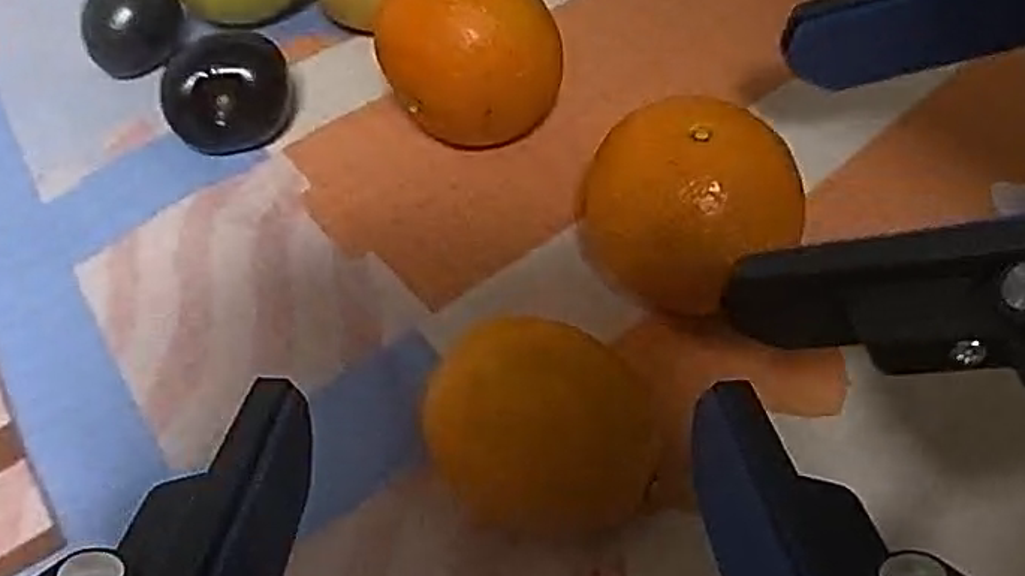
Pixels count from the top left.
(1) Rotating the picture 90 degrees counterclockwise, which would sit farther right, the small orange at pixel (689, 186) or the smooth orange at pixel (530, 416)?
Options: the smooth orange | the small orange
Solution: the smooth orange
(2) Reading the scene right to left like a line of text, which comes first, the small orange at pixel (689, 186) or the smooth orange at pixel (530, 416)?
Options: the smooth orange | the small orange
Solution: the small orange
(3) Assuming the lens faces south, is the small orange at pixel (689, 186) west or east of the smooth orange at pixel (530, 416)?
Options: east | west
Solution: west
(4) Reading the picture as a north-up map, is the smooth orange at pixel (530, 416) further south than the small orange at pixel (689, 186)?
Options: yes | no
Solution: yes
